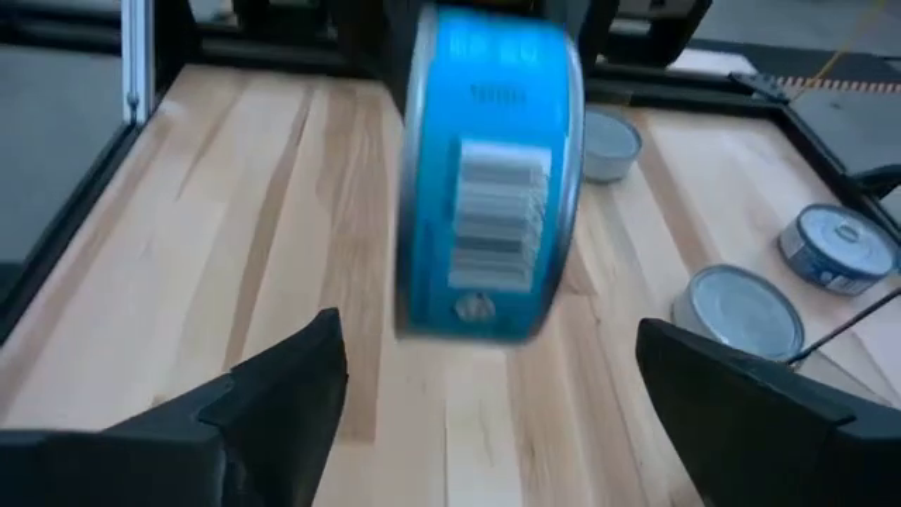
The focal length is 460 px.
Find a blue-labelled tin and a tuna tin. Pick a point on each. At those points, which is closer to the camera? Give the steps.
Blue-labelled tin: pixel (496, 96), depth ≈ 9.7 cm
Tuna tin: pixel (734, 309), depth ≈ 34.3 cm
Comparison: 9.7 < 34.3
Closer: blue-labelled tin
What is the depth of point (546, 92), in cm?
9.7
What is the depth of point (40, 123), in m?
0.416
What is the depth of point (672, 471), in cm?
29.1
